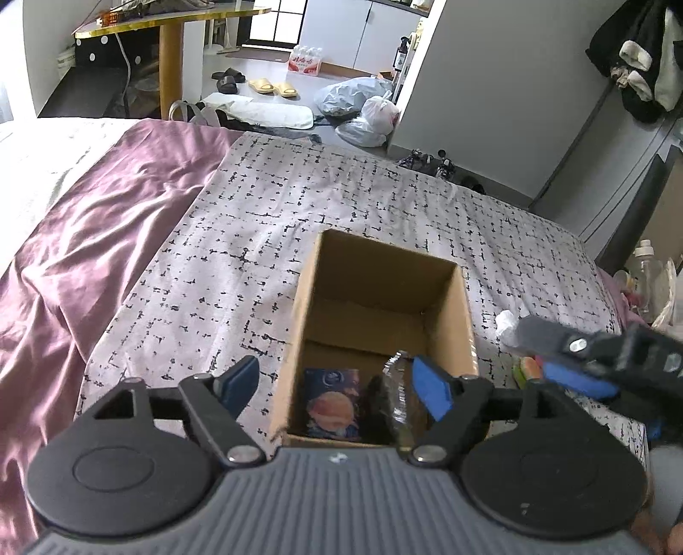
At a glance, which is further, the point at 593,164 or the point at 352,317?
the point at 593,164

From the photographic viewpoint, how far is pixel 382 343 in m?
0.329

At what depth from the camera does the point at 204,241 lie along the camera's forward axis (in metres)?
0.375

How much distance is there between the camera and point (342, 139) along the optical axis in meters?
1.408

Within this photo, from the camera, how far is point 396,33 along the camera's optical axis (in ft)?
5.665

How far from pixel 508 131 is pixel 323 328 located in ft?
4.720

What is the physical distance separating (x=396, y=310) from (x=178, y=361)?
0.785ft

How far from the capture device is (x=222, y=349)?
0.291m

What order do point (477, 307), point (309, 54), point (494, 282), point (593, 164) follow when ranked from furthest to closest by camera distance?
1. point (309, 54)
2. point (593, 164)
3. point (494, 282)
4. point (477, 307)

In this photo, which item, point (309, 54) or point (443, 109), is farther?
point (309, 54)

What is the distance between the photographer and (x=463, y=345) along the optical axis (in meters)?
0.256

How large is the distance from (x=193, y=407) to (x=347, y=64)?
257.1 cm

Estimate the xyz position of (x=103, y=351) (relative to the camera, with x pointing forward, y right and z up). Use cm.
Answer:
(25.0, -23.3, -6.5)

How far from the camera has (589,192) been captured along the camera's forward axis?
41.30 inches

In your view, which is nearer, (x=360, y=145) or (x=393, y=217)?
(x=393, y=217)

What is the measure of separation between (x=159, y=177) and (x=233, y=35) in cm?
271.8

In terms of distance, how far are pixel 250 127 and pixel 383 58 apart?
1.374m

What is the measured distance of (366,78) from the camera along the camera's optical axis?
1.365 m

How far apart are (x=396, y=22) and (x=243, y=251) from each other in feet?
7.523

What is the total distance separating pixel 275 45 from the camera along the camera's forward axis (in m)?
2.231

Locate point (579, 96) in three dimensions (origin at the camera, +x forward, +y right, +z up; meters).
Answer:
(0.951, 1.126, 0.884)

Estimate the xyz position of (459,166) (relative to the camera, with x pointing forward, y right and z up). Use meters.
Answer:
(1.422, 0.603, 0.595)

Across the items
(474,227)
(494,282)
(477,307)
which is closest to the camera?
(477,307)
